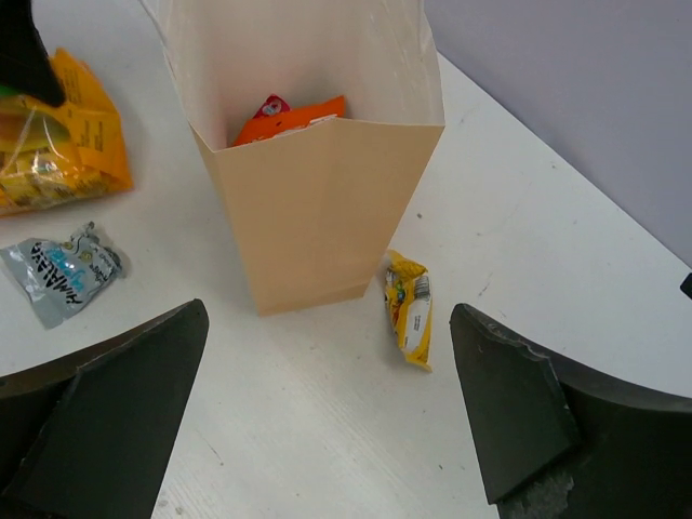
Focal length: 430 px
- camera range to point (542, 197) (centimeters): 53.1
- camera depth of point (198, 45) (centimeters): 29.2
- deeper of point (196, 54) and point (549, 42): point (549, 42)
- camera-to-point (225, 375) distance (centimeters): 40.4
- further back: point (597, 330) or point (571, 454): point (597, 330)
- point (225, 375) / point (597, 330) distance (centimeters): 40.4
